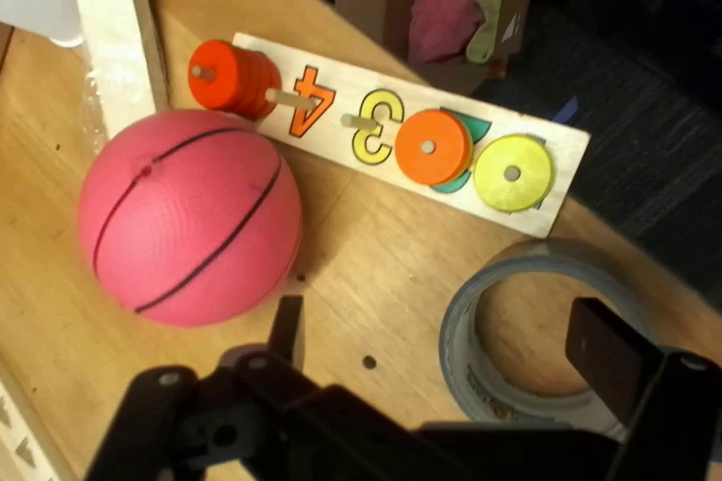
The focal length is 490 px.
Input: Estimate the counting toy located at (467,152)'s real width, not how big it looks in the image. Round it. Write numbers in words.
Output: five centimetres
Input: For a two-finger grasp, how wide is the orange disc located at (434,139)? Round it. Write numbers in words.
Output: four centimetres
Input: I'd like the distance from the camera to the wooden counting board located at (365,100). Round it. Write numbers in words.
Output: twenty-seven centimetres
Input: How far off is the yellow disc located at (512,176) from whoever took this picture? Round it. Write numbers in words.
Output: twenty-four centimetres
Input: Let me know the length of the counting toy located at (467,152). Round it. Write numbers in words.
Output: twenty-one centimetres
